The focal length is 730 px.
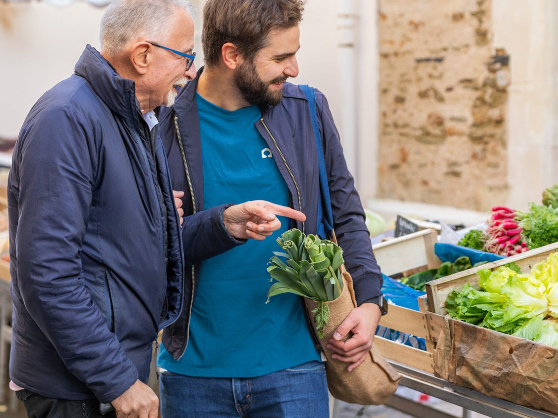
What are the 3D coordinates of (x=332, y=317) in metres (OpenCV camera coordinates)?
(0.16, 0.32, 2.16)

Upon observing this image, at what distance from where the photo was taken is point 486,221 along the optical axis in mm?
3320

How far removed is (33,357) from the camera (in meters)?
1.87

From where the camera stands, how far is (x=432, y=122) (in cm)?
559

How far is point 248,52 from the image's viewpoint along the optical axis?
7.18 ft

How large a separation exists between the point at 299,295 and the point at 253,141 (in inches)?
19.5

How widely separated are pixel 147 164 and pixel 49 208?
332mm

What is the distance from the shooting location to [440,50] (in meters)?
5.45

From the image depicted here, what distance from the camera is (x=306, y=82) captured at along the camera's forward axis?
6.19 metres

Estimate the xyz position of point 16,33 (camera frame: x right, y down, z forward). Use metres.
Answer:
(-3.95, -2.63, 10.89)

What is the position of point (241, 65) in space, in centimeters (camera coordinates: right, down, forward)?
(-11, -44, 221)

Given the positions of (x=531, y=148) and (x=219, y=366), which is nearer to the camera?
(x=219, y=366)

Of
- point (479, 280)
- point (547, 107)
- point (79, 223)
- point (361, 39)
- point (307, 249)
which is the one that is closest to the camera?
point (79, 223)

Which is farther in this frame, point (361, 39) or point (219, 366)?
point (361, 39)

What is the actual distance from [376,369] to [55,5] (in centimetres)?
585

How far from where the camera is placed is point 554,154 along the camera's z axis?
15.9 feet

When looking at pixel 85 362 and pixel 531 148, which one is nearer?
pixel 85 362

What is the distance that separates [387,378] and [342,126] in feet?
13.1

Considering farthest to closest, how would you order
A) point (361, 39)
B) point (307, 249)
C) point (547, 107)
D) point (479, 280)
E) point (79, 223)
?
point (361, 39)
point (547, 107)
point (479, 280)
point (307, 249)
point (79, 223)

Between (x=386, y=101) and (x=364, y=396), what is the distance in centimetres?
400

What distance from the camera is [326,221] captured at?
7.75 ft

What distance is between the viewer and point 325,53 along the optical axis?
6036 millimetres

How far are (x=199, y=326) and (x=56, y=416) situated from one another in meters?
0.51
